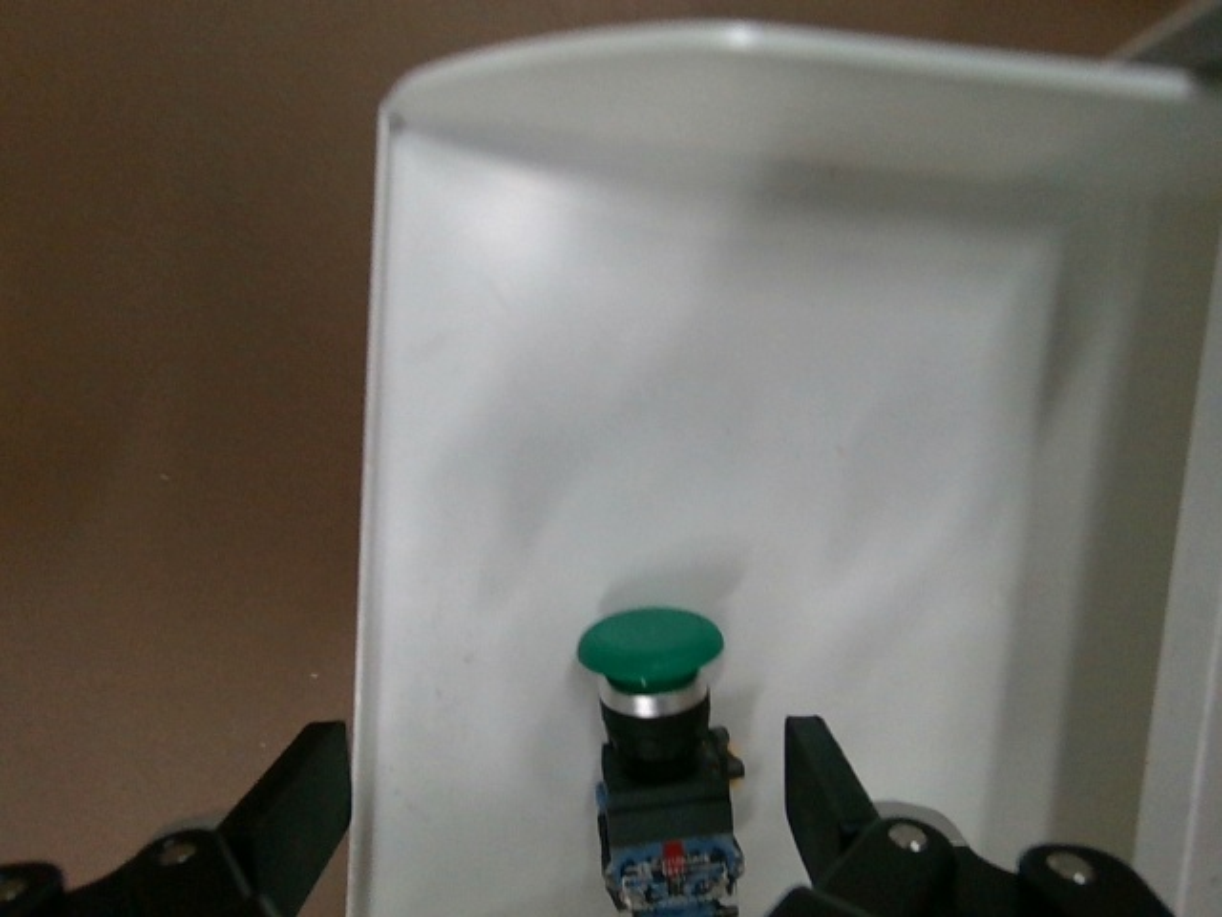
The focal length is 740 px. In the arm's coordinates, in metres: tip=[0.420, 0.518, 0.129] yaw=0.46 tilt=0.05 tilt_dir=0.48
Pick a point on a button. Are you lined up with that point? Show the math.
Button: at (650, 755)
Going straight down, the gripper lands at: (567, 659)
Error right in the picture ≈ 0.021 m
Error up in the picture ≈ -0.019 m
Picture right, in the arm's axes = (cos(yaw), sin(yaw)) = (cos(0.46), sin(0.46)) = (0.896, 0.444)
Picture up, in the arm's axes = (-sin(yaw), cos(yaw)) = (-0.444, 0.896)
Move = error right × picture right + error up × picture up = 0.021 × (0.896, 0.444) + (-0.019) × (-0.444, 0.896) = (0.027, -0.008) m
Goal = tip + move = (0.420, 0.518) + (0.027, -0.008) = (0.447, 0.510) m
Length of the move = √(0.027² + (-0.008)²) = 0.028 m
Lined up (within 0.02 m)? 0.028 ≥ 0.02, so no
